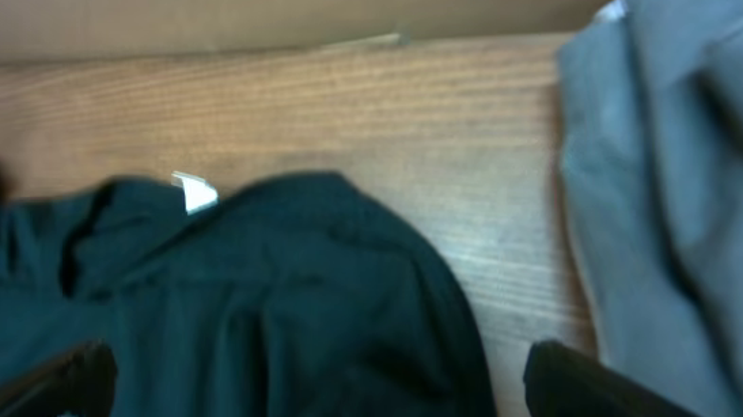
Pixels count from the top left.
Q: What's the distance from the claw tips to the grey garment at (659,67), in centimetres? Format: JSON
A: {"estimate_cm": 16.6}
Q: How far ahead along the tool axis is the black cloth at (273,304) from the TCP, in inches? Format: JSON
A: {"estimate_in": 5.0}
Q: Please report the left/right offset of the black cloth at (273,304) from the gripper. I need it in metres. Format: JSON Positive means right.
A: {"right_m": -0.026}
